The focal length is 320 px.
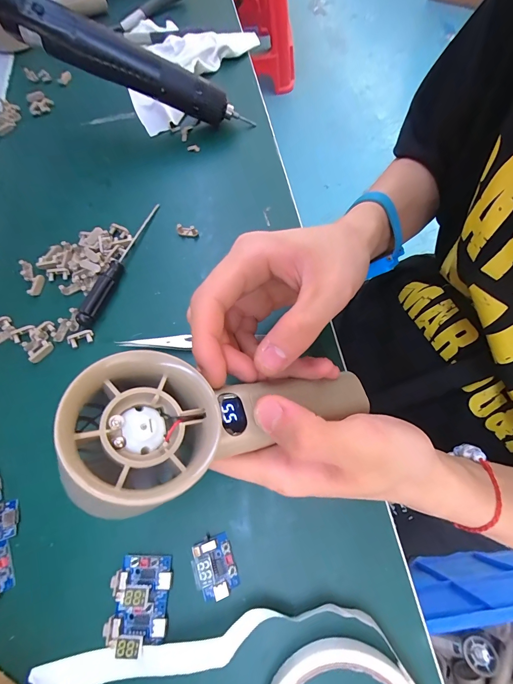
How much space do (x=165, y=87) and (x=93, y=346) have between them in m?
0.253

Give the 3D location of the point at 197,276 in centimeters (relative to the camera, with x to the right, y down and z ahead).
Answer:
(-5.1, -5.7, 27.9)

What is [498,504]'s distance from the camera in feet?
0.570

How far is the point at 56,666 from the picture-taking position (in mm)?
183

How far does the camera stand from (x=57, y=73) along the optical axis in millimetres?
379

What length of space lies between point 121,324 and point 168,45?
1.232 ft

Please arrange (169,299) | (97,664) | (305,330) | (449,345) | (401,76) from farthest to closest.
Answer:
1. (401,76)
2. (449,345)
3. (169,299)
4. (97,664)
5. (305,330)

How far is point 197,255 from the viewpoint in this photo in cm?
28.6

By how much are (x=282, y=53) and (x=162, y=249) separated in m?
1.503

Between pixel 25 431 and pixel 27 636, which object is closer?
pixel 27 636

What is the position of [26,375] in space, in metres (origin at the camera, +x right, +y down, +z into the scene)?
(-0.177, 0.026, 0.255)

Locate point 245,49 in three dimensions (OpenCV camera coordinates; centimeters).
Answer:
(-1.2, -35.9, 39.2)

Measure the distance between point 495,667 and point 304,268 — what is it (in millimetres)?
880

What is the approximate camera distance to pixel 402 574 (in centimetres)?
18.8

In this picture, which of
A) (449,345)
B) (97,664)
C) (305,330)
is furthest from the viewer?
(449,345)

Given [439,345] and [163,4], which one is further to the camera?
[163,4]

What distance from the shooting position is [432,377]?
324 mm

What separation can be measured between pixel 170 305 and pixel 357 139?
1.431 m

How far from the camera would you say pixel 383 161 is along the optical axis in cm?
125.3

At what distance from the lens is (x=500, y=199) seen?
7.95 inches

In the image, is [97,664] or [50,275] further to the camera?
[50,275]

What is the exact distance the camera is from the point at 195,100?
0.313 metres

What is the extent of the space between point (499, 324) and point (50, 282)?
36.3 centimetres
